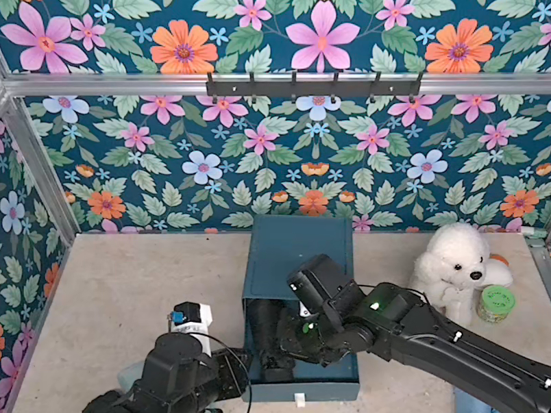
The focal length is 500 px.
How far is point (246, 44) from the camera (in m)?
0.903
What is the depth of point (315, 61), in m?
0.931
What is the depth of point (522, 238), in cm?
123.7
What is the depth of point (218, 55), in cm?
91.7
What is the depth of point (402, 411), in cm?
93.7
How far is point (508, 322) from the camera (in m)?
1.057
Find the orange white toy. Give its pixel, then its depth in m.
(498, 272), 1.093 m
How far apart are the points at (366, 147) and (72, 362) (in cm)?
75.6
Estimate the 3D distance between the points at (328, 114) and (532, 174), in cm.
49.9
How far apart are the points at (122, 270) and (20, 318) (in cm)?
23.2
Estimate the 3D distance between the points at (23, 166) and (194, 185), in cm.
35.8
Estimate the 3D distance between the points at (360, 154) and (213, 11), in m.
0.416
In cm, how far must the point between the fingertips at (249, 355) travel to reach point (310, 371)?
11.2
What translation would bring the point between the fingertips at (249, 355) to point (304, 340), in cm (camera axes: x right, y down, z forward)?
8.4, -3.3, -8.7
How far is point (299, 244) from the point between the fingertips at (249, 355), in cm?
22.7
